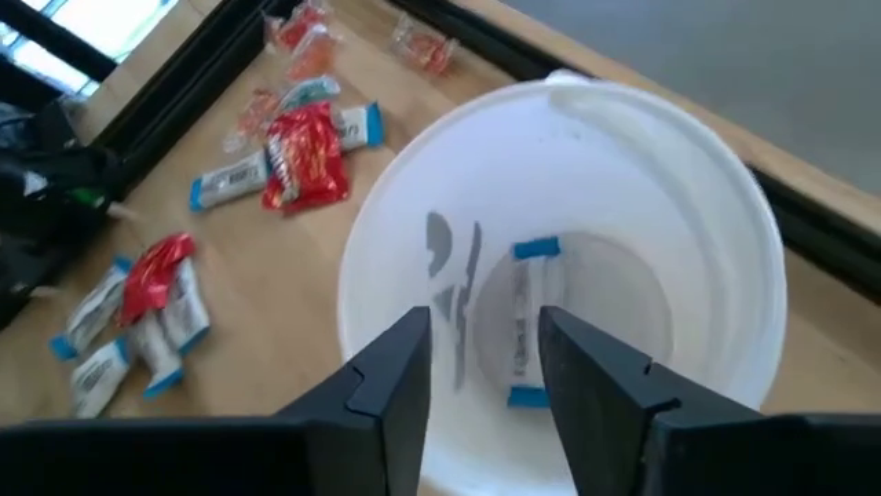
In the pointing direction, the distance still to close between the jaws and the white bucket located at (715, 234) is 0.056 m.
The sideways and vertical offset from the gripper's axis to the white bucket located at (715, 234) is 0.085 m to the right and 0.004 m up.
